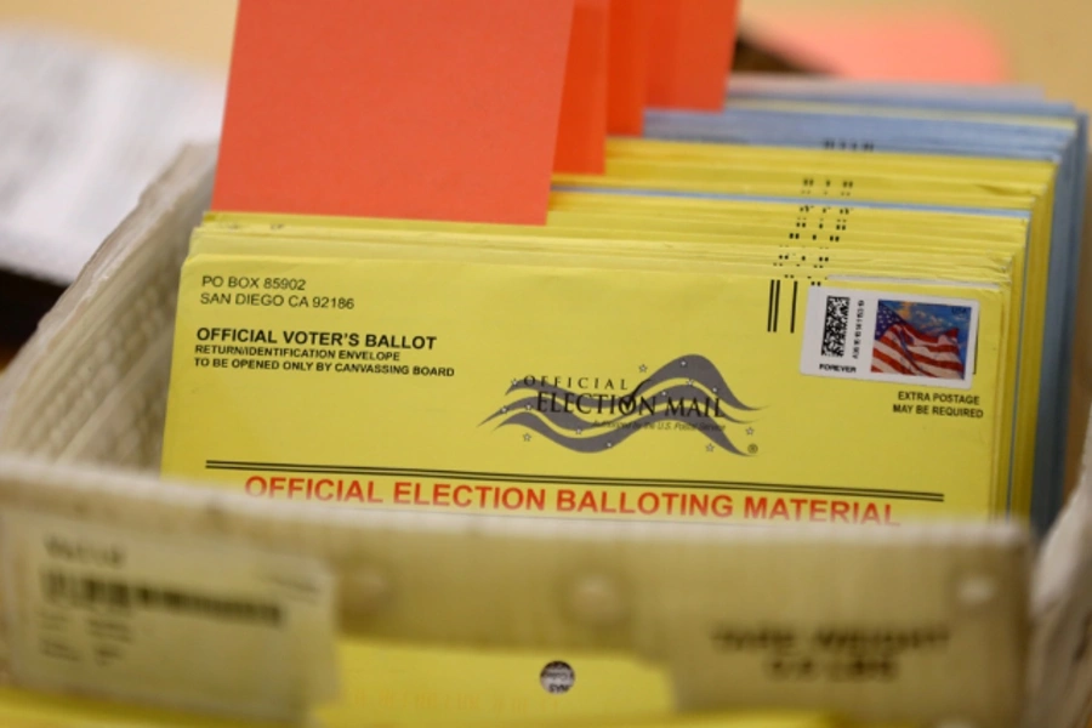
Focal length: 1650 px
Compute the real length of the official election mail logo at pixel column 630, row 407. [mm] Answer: Somewhere around 78mm.
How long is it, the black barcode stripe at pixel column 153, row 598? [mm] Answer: Maybe 55mm.
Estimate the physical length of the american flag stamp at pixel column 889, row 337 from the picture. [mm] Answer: Approximately 49mm.
